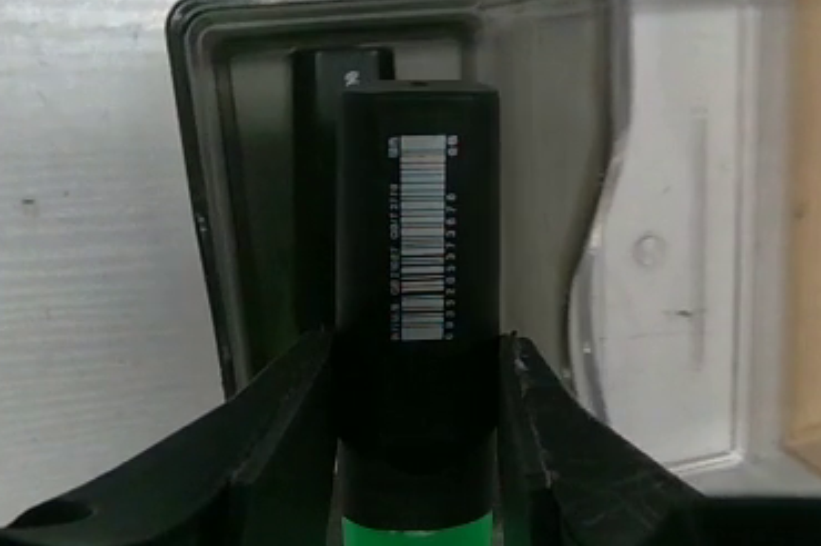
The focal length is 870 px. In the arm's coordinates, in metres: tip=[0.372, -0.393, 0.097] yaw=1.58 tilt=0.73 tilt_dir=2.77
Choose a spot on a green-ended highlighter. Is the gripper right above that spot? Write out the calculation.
Green-ended highlighter: pixel (418, 143)
Spot straight below the gripper: (417, 354)
Error right in the image ≈ -0.003 m
Error up in the image ≈ 0.037 m
Image right, in the arm's axes = (cos(yaw), sin(yaw)) = (cos(1.58), sin(1.58)) = (-0.009, 1.000)
Image up, in the arm's axes = (-sin(yaw), cos(yaw)) = (-1.000, -0.009)
Move = error right × image right + error up × image up = -0.003 × (-0.009, 1.000) + 0.037 × (-1.000, -0.009) = (-0.037, -0.003) m
New position = tip + move = (0.372, -0.393) + (-0.037, -0.003) = (0.335, -0.396) m
Length of the move = √((-0.037)² + (-0.003)²) = 0.037 m
Lined up (within 0.02 m)? 0.037 ≥ 0.02, so no
